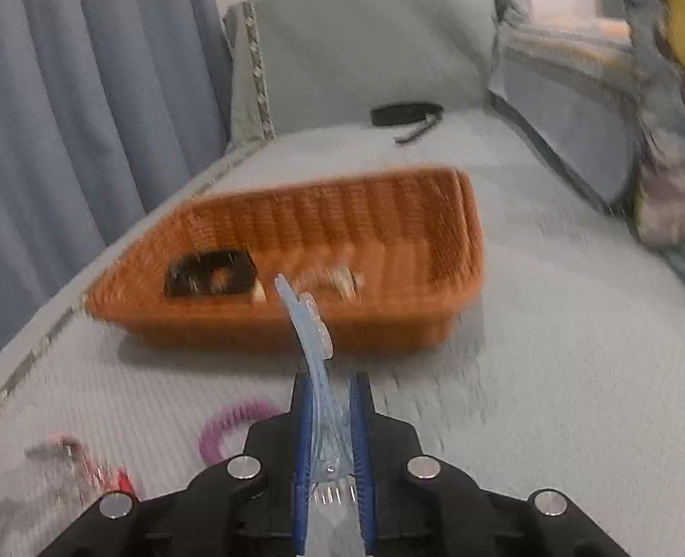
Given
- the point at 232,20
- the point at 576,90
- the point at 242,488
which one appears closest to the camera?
the point at 242,488

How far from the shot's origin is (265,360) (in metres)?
0.279

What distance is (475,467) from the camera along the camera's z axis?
18.3 centimetres

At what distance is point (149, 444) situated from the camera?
22.9 centimetres

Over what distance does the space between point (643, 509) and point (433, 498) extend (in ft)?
0.533

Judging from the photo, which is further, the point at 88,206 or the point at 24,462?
the point at 88,206

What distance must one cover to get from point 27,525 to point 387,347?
10.74 inches

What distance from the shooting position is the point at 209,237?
414 mm

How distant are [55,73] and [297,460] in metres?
0.872

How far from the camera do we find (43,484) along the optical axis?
0.205 meters

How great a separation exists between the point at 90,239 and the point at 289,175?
40.3cm

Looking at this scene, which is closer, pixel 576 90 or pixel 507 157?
pixel 576 90

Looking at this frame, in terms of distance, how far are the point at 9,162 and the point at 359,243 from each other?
24.97 inches

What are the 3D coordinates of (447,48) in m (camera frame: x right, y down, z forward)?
(0.280, -0.608, 0.951)

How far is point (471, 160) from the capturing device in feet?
1.948

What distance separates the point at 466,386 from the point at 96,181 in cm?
80.4

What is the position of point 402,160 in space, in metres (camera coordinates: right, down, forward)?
(0.095, -0.186, 0.632)

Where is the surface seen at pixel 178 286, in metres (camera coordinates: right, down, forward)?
(-0.124, 0.005, 0.297)

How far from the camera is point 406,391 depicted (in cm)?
23.5

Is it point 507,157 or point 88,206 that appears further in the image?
point 88,206

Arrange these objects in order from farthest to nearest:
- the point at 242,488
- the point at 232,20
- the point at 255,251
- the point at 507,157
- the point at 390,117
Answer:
the point at 232,20, the point at 390,117, the point at 507,157, the point at 255,251, the point at 242,488

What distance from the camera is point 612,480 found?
0.156 meters

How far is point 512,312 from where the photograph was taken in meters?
0.278
